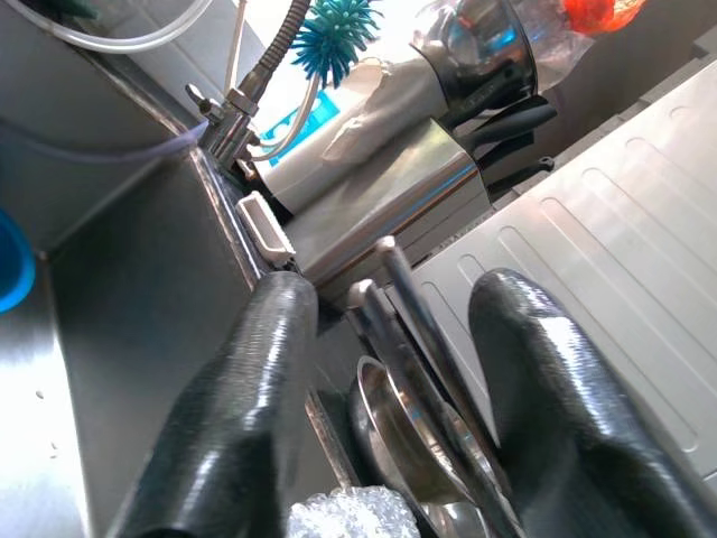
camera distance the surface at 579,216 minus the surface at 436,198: 228 millimeters
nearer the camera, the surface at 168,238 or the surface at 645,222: the surface at 168,238
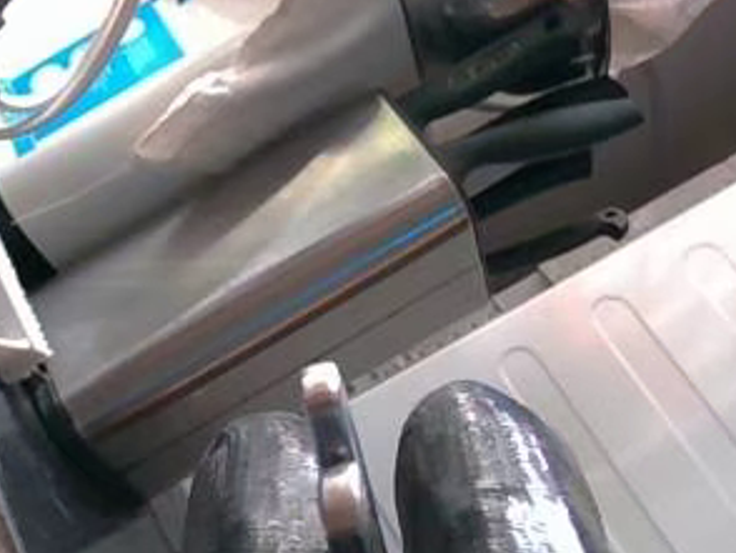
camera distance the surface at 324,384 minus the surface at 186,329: -389 millimeters
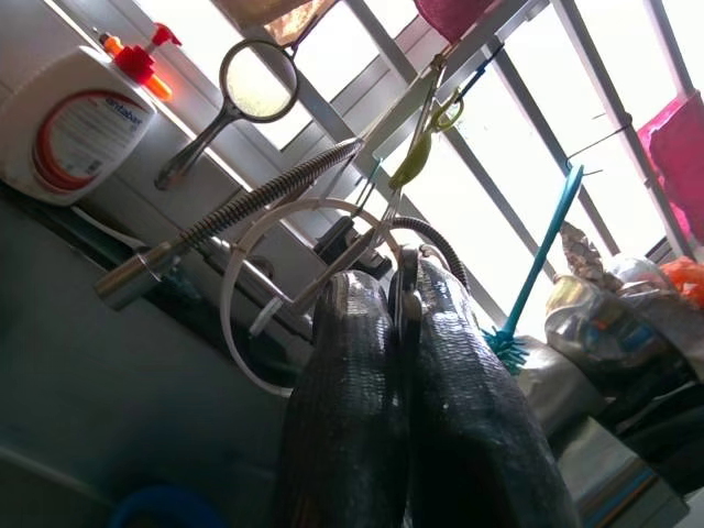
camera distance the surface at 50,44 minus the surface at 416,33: -116 millimeters
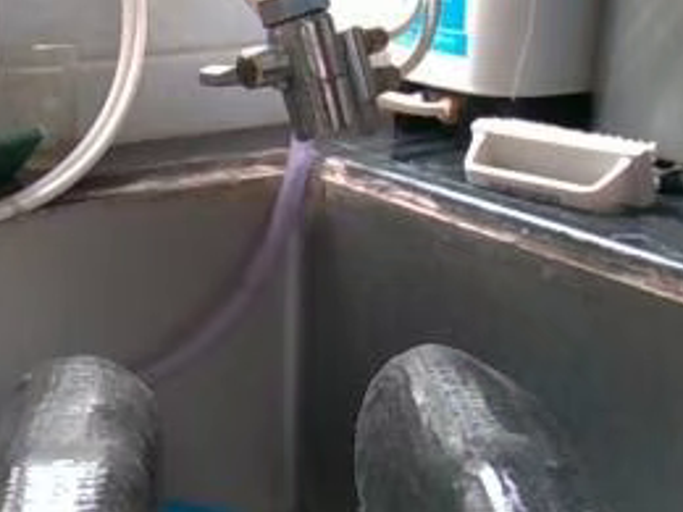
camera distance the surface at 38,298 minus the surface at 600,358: 89 millimeters
